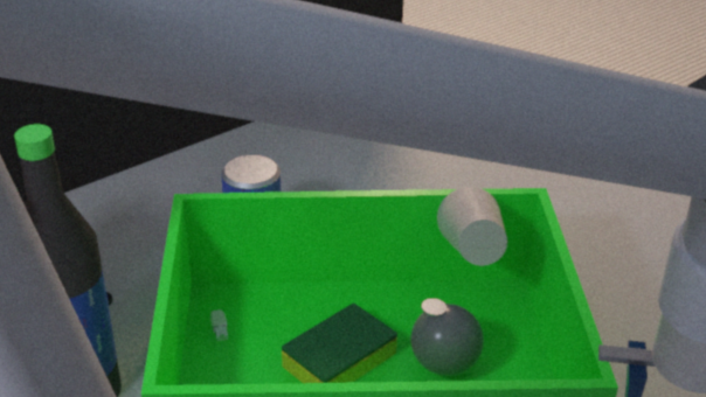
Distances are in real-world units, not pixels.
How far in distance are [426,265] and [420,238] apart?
3.9 centimetres

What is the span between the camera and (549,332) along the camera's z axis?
1054 mm

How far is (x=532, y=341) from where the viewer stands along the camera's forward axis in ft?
3.540

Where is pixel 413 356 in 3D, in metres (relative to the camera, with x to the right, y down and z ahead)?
(0.062, 0.164, 1.056)

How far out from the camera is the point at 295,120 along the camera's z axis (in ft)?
1.579

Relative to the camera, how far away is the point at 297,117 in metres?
0.478

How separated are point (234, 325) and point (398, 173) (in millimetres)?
361

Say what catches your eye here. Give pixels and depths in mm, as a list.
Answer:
- ball [448, 341]: 989 mm
- cup [472, 224]: 1002 mm
- plug [219, 325]: 1074 mm
- sponge [339, 348]: 1021 mm

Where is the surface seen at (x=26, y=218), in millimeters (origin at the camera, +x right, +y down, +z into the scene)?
(-161, 10, 493)

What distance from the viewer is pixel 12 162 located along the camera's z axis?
132.9 centimetres

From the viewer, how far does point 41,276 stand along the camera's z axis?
19.74 inches

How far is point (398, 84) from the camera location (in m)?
0.482

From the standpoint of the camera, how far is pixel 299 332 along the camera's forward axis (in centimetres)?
108.3
